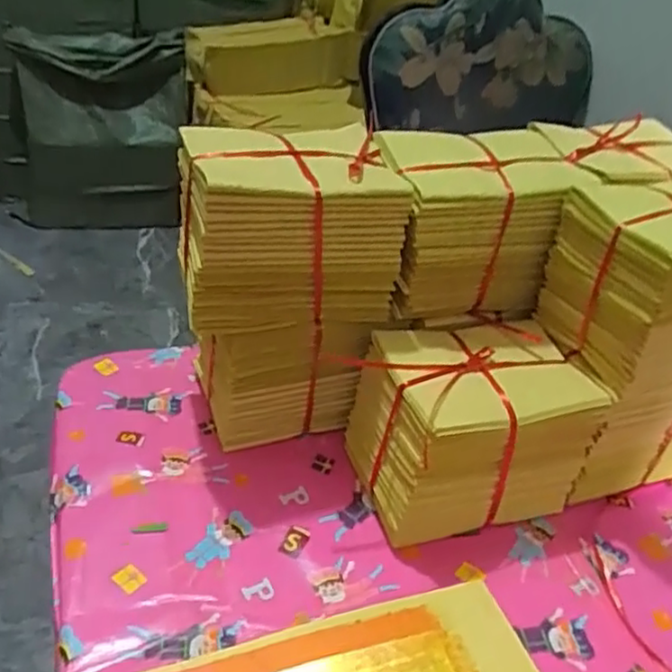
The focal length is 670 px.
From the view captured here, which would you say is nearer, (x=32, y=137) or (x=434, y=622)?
(x=434, y=622)

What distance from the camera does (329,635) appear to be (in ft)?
1.323

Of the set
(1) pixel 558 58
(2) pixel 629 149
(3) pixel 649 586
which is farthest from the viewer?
(1) pixel 558 58

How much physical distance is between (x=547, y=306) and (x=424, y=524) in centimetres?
22.1

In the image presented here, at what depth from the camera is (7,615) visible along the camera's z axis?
1.221m

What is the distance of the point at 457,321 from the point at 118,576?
342 millimetres

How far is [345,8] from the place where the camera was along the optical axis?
6.638 ft

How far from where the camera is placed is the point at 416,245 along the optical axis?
53.3 centimetres

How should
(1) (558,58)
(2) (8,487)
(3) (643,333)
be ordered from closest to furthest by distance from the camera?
(3) (643,333) → (1) (558,58) → (2) (8,487)

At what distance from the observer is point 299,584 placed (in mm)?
505

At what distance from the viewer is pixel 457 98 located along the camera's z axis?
3.965 feet

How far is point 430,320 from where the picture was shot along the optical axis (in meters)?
0.589

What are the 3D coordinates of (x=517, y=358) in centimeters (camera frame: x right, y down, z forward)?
(15.1, 1.8, 56.1)

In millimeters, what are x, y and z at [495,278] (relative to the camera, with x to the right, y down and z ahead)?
(137, -49, 580)

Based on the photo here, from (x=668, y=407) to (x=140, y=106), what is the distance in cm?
212.9

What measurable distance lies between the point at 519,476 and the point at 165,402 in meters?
0.327

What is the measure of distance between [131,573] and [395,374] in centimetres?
24.3

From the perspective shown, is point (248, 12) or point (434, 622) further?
point (248, 12)

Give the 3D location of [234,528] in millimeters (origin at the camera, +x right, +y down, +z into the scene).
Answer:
(-81, 154, 540)

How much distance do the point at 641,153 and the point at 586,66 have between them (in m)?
0.690

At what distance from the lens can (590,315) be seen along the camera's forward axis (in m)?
0.546

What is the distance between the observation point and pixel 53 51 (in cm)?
219.2

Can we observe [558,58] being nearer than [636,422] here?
No
